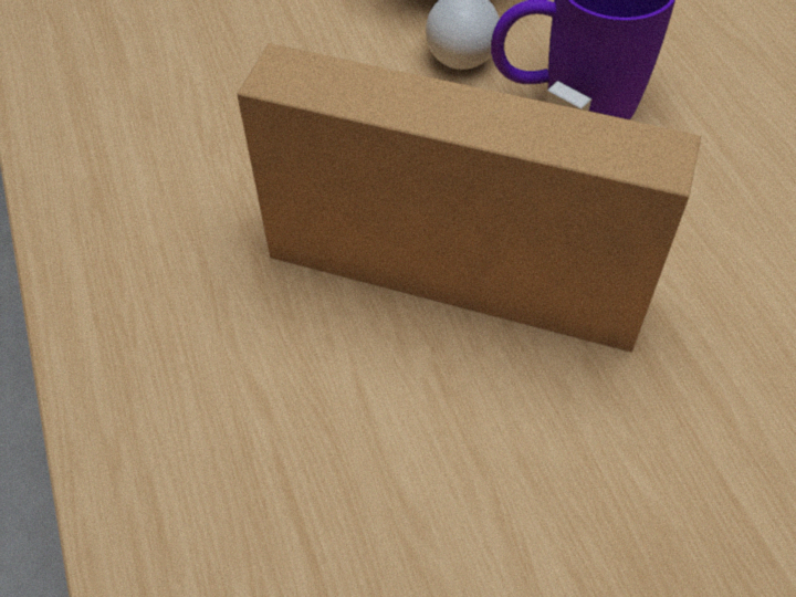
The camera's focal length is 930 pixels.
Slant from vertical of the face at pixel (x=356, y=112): 90°
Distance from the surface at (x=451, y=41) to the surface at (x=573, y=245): 242 mm
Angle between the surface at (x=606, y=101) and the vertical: 5°
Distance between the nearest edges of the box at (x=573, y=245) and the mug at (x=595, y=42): 130 mm
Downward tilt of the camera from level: 55°
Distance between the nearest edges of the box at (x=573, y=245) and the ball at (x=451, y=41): 155 mm
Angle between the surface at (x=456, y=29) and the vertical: 39°
